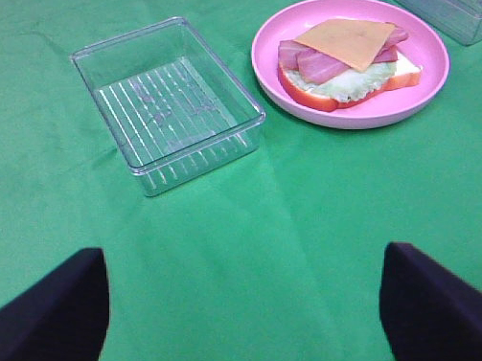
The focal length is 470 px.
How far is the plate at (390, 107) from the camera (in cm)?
49.6
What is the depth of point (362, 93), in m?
0.487
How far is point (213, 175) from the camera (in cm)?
45.1
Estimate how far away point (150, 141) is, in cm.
48.2
